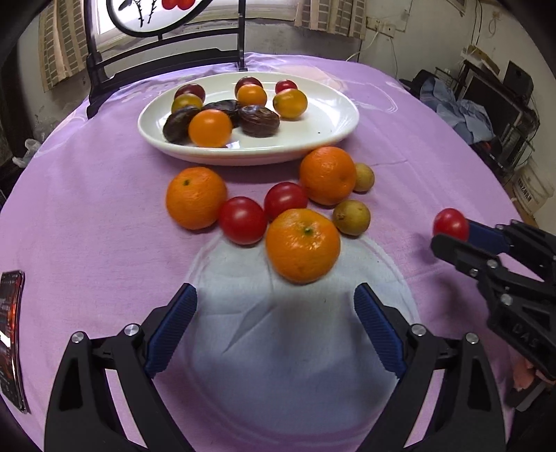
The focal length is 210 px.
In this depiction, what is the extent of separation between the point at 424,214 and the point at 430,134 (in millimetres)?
216

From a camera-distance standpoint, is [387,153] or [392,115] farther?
[392,115]

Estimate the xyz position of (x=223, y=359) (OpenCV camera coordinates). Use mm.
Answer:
(-28, 72, 100)

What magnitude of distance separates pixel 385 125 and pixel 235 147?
22.6 centimetres

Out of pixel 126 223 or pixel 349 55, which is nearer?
pixel 126 223

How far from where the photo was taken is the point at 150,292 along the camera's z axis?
116 millimetres

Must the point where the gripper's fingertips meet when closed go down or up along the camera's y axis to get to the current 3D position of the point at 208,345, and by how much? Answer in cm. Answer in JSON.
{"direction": "down", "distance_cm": 3.0}

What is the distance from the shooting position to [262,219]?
0.430 feet

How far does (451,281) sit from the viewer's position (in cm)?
13.1

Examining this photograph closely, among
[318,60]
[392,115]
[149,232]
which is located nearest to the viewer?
[149,232]

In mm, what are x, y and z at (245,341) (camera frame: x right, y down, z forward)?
(-16, 63, 107)

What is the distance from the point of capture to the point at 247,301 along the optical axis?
0.396ft

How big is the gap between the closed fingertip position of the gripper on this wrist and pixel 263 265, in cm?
1.4

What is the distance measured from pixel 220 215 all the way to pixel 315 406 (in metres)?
0.129

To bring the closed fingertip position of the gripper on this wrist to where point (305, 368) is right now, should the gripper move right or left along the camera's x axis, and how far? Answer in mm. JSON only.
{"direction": "right", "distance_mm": 18}

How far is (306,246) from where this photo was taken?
109mm

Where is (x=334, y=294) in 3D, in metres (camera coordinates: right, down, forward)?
(0.037, 0.041, 0.126)

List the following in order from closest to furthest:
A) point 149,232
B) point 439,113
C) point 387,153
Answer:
point 149,232, point 387,153, point 439,113

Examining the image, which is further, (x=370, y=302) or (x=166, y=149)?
(x=166, y=149)

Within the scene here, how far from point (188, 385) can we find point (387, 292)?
0.139 meters

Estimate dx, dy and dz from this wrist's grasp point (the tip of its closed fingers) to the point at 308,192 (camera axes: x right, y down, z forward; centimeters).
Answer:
(2.5, -6.2, 2.4)

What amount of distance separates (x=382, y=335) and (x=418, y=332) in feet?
0.055

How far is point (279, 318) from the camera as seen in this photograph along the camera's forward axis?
11.6 centimetres

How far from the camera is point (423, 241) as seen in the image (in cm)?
15.3

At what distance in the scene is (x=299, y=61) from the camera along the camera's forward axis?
399 mm

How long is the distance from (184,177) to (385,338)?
0.144 metres

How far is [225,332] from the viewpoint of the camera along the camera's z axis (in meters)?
0.108
